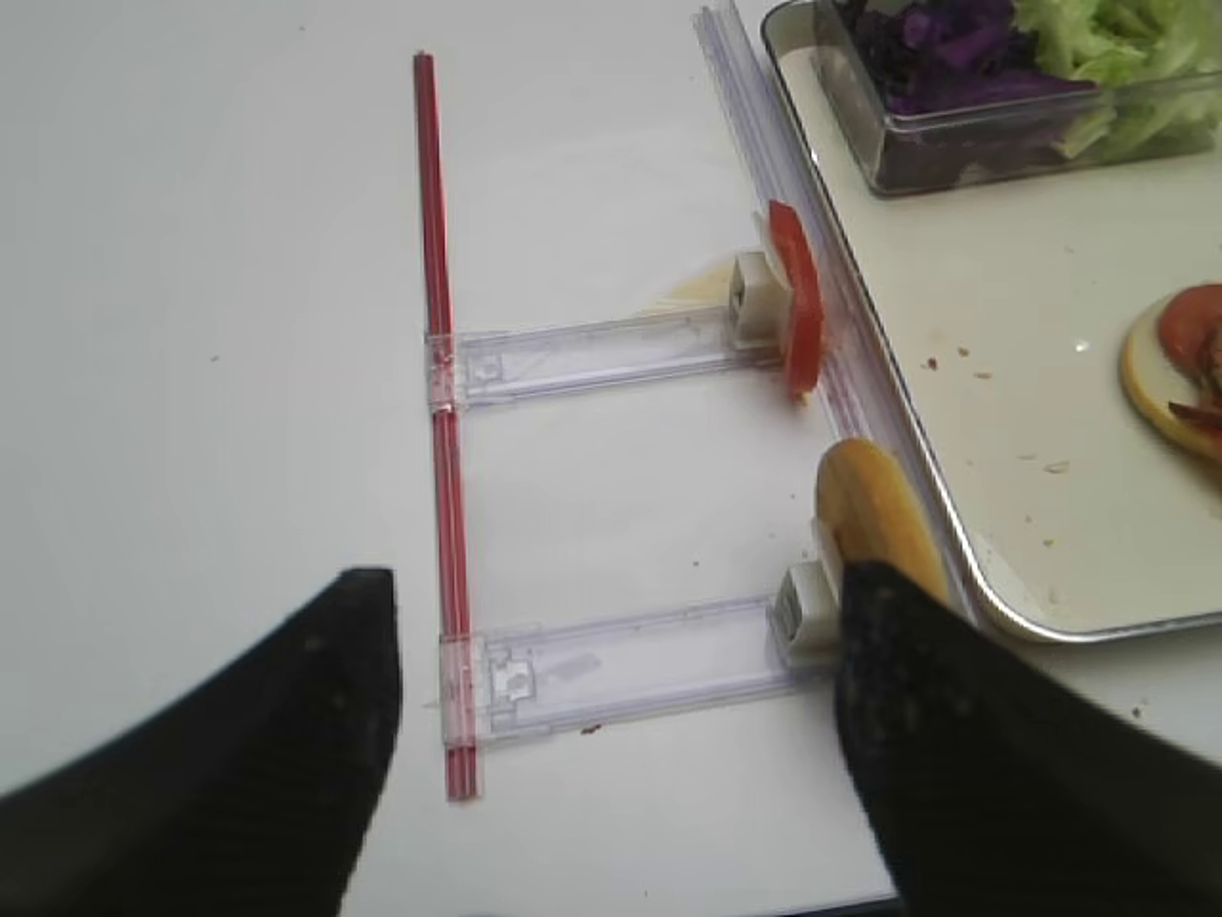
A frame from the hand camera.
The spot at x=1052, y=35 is 3.4 centimeters above the tabletop.
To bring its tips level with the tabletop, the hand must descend 21.2 centimeters.
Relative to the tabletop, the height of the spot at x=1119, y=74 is 3.5 centimeters.
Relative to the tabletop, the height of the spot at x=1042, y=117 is 3.6 centimeters.
